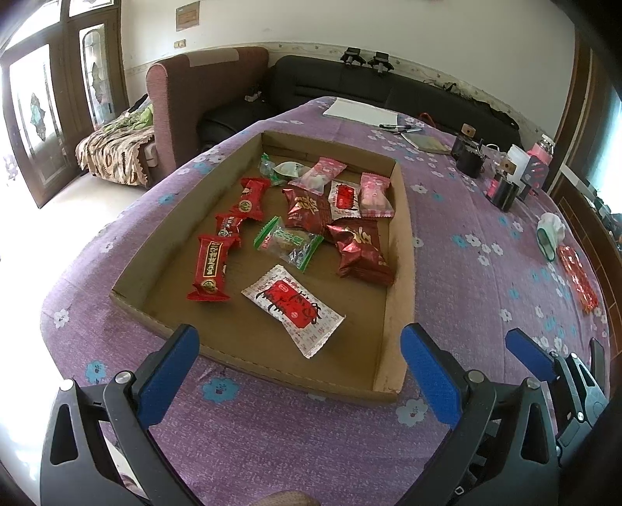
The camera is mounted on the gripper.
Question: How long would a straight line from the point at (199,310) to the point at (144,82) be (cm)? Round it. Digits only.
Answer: 317

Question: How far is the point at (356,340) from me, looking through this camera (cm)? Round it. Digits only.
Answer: 17

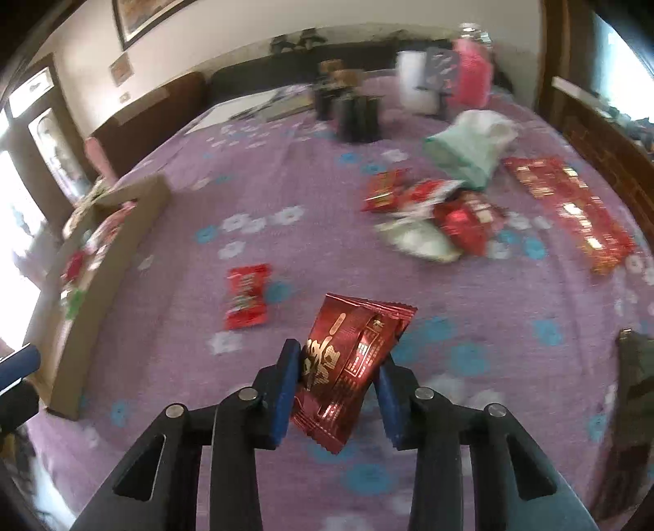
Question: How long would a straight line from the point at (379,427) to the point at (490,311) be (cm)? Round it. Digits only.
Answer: 10

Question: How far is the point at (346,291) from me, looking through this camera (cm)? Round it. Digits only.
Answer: 16

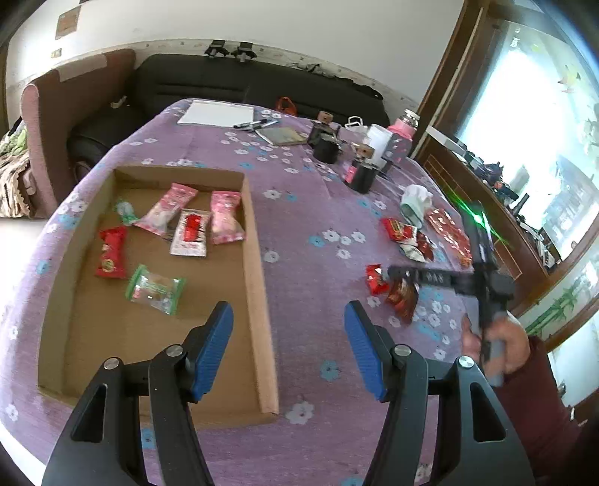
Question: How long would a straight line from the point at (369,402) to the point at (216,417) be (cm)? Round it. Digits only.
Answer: 15

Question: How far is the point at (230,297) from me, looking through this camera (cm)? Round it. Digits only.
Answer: 22

